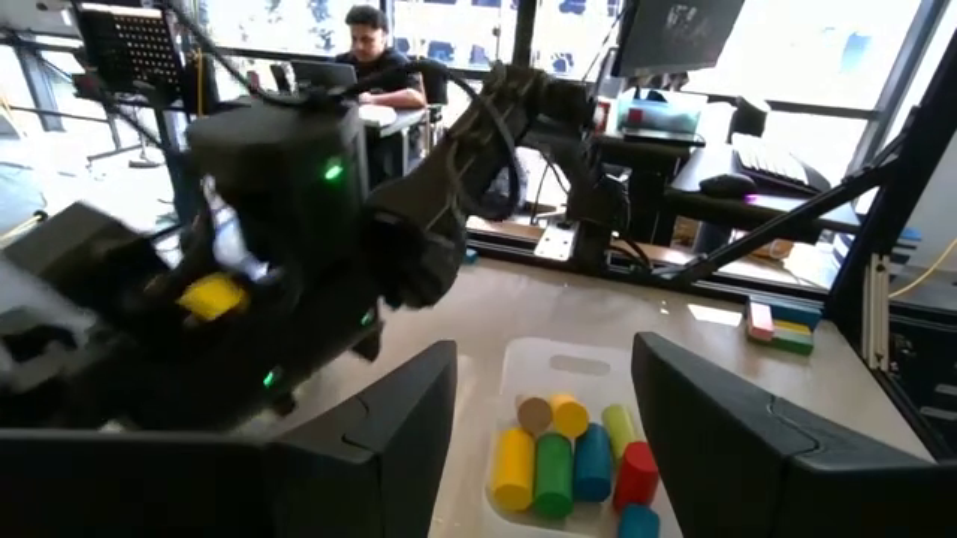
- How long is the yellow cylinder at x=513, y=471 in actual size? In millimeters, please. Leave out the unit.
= 63
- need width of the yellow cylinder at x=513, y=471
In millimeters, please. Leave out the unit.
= 30
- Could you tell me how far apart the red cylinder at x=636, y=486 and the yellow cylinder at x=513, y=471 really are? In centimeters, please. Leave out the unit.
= 9.0
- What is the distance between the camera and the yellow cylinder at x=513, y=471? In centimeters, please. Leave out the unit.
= 37.0
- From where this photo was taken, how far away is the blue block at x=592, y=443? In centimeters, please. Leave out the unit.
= 39.8
